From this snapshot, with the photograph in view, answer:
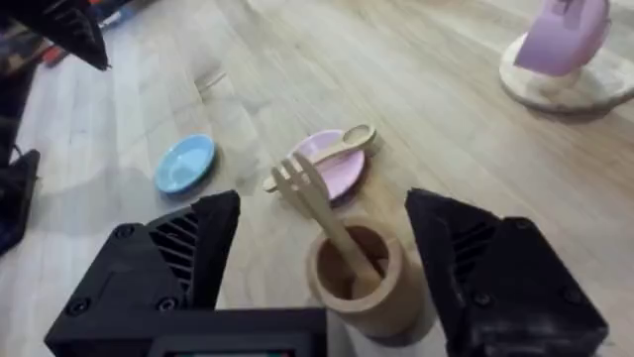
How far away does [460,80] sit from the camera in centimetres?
32.4

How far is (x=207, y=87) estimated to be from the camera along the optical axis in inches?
19.68

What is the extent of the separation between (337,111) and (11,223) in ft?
1.507

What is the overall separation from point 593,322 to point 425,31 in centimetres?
34.5

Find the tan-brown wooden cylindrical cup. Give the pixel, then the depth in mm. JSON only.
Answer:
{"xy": [388, 305], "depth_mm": 193}

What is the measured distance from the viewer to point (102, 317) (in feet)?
0.349

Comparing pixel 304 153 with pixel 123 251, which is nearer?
pixel 123 251

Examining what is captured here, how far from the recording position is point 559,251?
217 mm

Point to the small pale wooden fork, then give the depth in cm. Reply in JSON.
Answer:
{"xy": [319, 210], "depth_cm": 21.6}

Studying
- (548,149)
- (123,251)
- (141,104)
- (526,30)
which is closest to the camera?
(123,251)

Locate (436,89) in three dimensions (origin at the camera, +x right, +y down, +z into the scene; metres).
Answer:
(0.105, -0.076, 0.329)

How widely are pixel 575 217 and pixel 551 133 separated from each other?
0.068 meters

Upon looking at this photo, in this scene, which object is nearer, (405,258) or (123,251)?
(123,251)

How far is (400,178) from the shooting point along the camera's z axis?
0.953ft

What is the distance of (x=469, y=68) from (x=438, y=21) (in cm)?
8.8

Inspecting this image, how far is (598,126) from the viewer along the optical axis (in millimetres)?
250

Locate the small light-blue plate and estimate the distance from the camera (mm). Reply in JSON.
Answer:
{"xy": [183, 163], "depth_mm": 413}

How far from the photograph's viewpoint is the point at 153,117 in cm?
51.2

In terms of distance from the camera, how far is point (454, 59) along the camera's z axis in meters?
0.343

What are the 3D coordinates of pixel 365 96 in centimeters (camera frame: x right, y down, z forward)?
(4.4, -7.6, 36.2)
